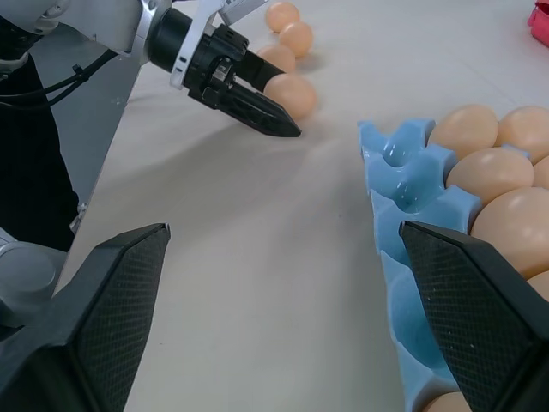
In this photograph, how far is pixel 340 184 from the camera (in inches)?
8.95

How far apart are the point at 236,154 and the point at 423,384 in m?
0.21

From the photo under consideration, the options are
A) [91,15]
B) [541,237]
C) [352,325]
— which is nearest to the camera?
[541,237]

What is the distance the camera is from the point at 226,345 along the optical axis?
0.538ft

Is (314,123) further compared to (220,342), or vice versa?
(314,123)

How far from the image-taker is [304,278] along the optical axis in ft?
0.60

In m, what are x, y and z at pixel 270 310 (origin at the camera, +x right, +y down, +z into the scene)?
(0.000, 0.053, 0.173)

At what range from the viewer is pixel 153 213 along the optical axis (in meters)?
0.23

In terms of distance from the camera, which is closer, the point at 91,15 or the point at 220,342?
the point at 220,342

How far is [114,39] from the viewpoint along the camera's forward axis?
0.780ft

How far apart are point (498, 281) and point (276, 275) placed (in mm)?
130

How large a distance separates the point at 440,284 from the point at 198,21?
230mm

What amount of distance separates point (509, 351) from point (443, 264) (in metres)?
0.02

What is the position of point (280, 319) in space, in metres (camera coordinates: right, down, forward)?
(0.005, 0.057, 0.169)

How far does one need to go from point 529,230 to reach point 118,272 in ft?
0.44

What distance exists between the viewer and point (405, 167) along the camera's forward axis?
176 mm

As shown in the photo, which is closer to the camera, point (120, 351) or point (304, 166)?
point (120, 351)

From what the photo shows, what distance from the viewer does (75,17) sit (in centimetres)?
22.8

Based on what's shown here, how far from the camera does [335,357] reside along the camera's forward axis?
15.2 cm

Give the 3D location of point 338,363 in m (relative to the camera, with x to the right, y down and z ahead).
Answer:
(0.030, 0.070, 0.149)

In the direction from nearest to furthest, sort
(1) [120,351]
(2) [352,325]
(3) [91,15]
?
1. (1) [120,351]
2. (2) [352,325]
3. (3) [91,15]

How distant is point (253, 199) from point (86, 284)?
17.0 cm

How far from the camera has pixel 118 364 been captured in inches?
2.60
